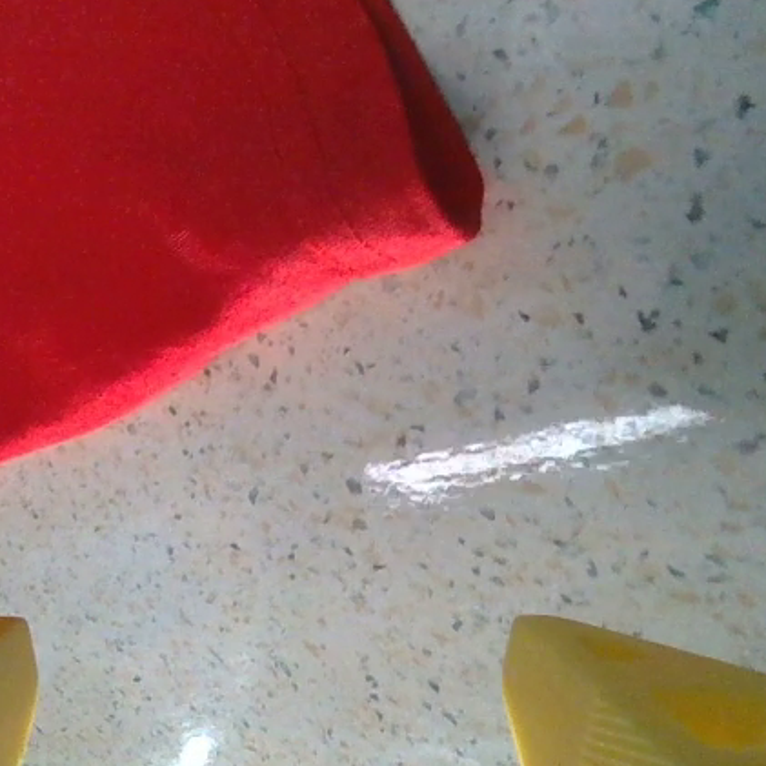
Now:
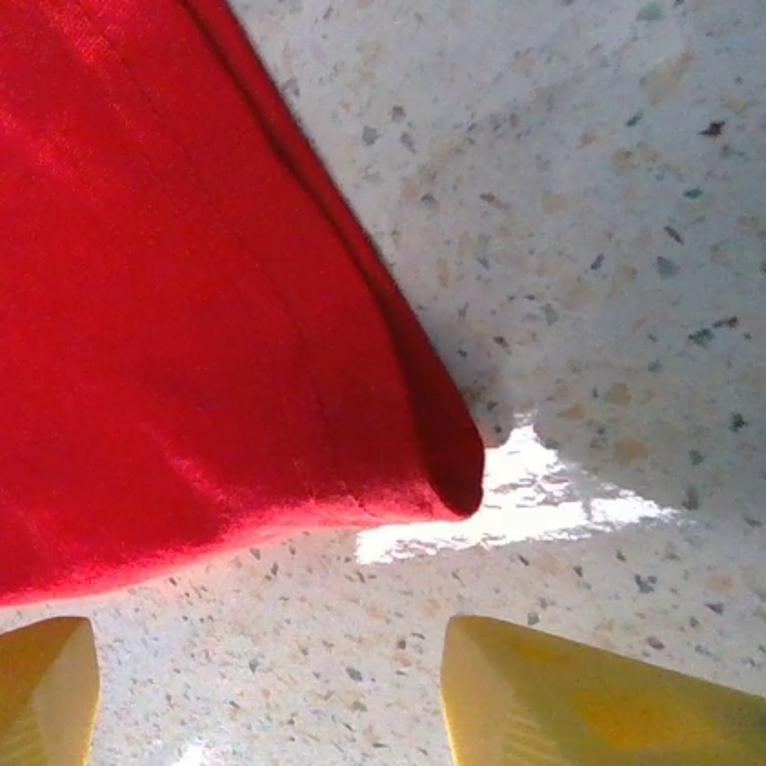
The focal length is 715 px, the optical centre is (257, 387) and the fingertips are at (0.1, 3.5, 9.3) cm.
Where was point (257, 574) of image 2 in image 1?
[256, 384]
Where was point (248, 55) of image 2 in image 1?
out of view
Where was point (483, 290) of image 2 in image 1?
out of view
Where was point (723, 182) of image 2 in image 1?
out of view
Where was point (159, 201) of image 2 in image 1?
out of view
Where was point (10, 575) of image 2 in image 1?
[12, 423]
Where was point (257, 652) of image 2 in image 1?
[257, 479]
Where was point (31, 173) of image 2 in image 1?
out of view
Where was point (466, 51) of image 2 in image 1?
out of view
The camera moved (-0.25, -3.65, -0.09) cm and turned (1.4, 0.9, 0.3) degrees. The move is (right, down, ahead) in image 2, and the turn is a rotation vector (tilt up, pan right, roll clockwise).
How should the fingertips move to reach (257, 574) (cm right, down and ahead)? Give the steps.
Same point in image 1: (256, 384)
Lens distortion: small
Without the rotation = (256, 384) rotated by (-1.4, -0.9, -0.3) degrees = (245, 402)
Disparity in y = 402 - 574 = -172 px
Pixels from centre = 402 - 387 = 15 px
Depth = (focal length * move down - pixels from centre * move ahead) / disparity = (715 * (-3.65) - 15 * (-0.09)) / (-172) = (-2609.75 - (-1.35)) / (-172) = -2608.4 / (-172) = 15.2 cm
Right of the camera = (x - centre x) * depth / focal length = (257 - 257) * 15.2 / 715 = 0.0 cm
Down from the camera = (y - centre y) * depth / focal length = (574 - 387) * 15.2 / 715 = 4.0 cm
From the fingertips = (right, down, depth) - fingertips = (0.0, 4.0, 15.2) - (0.1, 3.5, 9.3) = (-0.1, 0.5, 5.9) cm
Between the fingers? no
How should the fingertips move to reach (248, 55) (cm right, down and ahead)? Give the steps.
Same point in image 1: out of view, so can't triangulate
Estimated depth ≈ 9.6 cm
Right of the camera = (x - centre x) * depth / focal length = (248 - 257) * 9.6 / 715 = -0.1 cm
Down from the camera = (y - centre y) * depth / focal length = (55 - 387) * 9.6 / 715 = -4.5 cm
From the fingertips = (right, down, depth) - fingertips = (-0.1, -4.5, 9.6) - (0.1, 3.5, 9.3) = (-0.2, -8.0, 0.3) cm
Between the fingers? no
